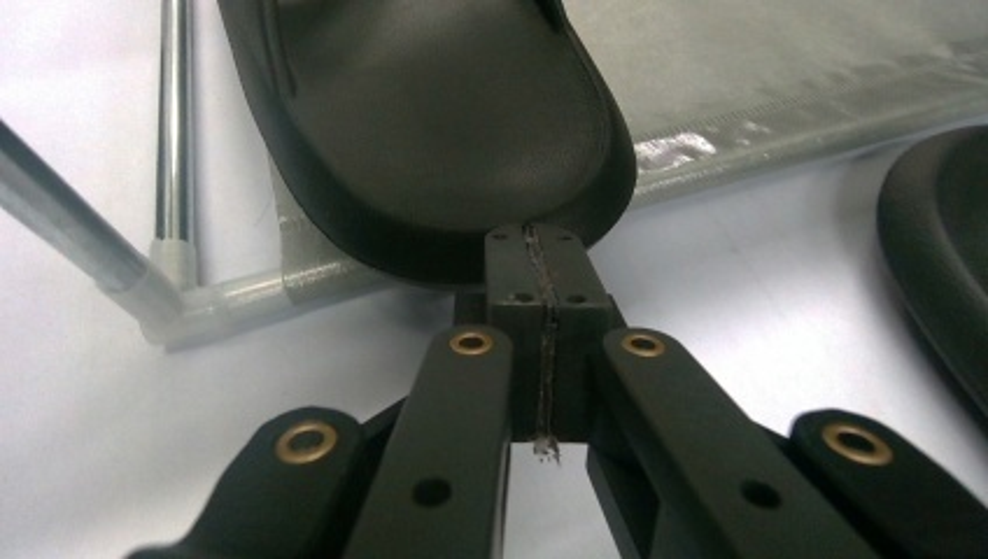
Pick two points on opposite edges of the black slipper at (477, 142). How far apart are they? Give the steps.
Real span: about 9.4 cm
Edges: (266, 142), (630, 142)
Span in the image = 630 - 266 = 364 px
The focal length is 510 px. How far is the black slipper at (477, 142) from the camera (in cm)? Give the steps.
Depth = focal length * real span / span in the image = 510 * 9.4 / 364 = 13.2 cm
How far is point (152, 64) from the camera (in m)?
0.19
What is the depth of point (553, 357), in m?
0.08
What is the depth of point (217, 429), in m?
0.12
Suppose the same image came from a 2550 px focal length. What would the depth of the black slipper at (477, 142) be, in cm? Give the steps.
Depth = focal length * real span / span in the image = 2550 * 9.4 / 364 = 65.9 cm
